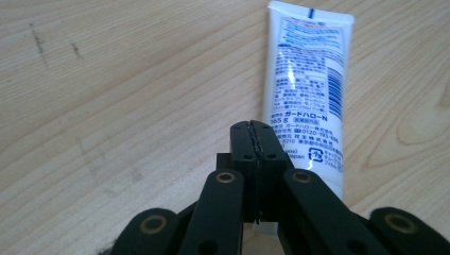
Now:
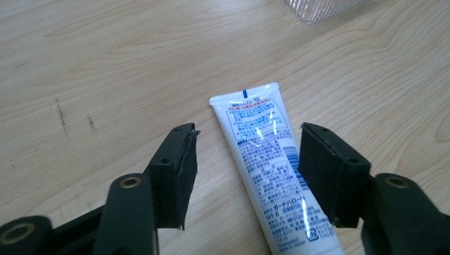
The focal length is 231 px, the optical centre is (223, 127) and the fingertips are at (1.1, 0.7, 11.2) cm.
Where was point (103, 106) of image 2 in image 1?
[89, 31]
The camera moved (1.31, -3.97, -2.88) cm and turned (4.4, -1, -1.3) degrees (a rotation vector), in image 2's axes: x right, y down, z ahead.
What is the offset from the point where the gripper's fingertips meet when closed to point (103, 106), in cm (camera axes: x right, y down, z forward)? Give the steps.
Same point in image 1: (89, 31)
Lens distortion: small
With the camera's turn undone = (89, 31) rotated by (-4.4, 1, 1.3) degrees = (100, 49)
Parallax in y = 49 - 106 = -57 px
Pixels from centre = 49 - 127 = -78 px
Depth = (focal length × move down - pixels from centre × move ahead) / parallax = (231 × (-3.97) - (-78) × (-2.88)) / (-57) = (-917.07 - 224.64) / (-57) = -1141.71 / (-57) = 20.0 cm
Right of the camera = (x - centre x) × depth / focal length = (103 - 223) × 20.0 / 231 = -10.4 cm
Down from the camera = (y - centre y) × depth / focal length = (106 - 127) × 20.0 / 231 = -1.8 cm
From the fingertips = (right, down, depth) - fingertips = (-10.4, -1.8, 20.0) - (1.1, 0.7, 11.2) = (-11.5, -2.5, 8.8) cm
Between the fingers? no
